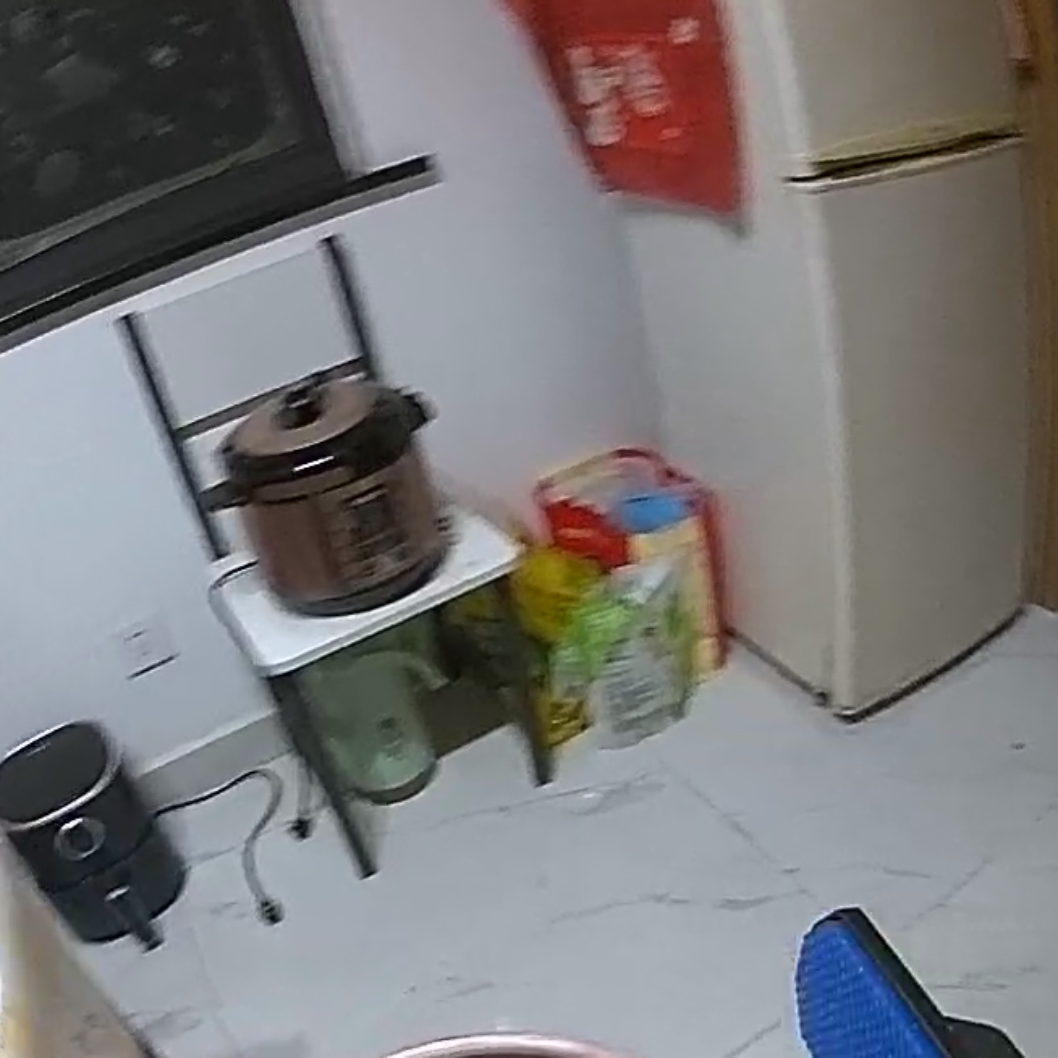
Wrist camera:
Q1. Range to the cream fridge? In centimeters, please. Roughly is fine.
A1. Approximately 113 centimetres.

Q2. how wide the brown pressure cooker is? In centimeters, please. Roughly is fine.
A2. Approximately 27 centimetres.

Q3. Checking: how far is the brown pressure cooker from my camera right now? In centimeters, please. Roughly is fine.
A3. Approximately 122 centimetres.

